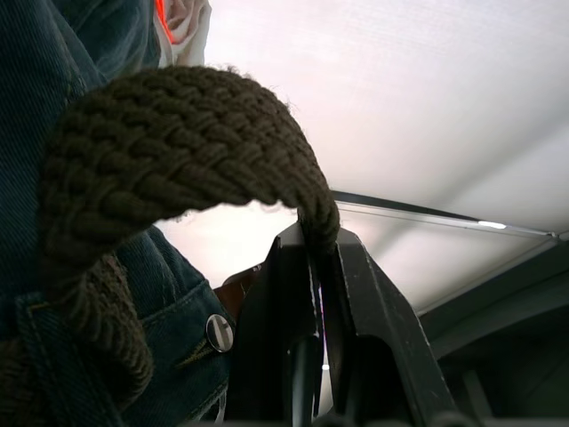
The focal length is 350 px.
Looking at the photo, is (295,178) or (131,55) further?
(131,55)

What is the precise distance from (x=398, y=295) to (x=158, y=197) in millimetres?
49

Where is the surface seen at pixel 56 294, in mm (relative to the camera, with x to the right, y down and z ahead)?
(-42, 16, 65)

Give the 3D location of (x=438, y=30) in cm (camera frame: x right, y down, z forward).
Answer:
(34.7, -39.7, 76.0)

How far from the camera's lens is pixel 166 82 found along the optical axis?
6.2cm

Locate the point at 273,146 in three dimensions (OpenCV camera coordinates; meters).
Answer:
(-0.002, -0.012, 0.065)

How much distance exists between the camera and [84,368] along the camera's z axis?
3.22 inches

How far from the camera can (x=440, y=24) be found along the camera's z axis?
2.458ft

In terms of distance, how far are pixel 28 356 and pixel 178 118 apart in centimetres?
6.6

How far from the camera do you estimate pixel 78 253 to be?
2.43 inches

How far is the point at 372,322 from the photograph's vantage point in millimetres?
63

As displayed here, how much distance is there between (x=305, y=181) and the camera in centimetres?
6.6

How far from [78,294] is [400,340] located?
60 mm

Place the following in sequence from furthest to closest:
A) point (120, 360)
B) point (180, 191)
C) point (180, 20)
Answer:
point (180, 20) → point (120, 360) → point (180, 191)

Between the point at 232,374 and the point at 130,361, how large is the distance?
3.5cm

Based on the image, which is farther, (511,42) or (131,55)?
(511,42)

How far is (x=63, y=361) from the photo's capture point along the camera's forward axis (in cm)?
8.0

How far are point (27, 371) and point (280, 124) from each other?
0.260 ft

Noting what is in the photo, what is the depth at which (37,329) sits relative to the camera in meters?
0.08

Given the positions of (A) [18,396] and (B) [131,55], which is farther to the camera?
(B) [131,55]

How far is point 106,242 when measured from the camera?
0.201 feet

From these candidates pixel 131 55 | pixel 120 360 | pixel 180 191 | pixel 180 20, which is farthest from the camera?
pixel 180 20
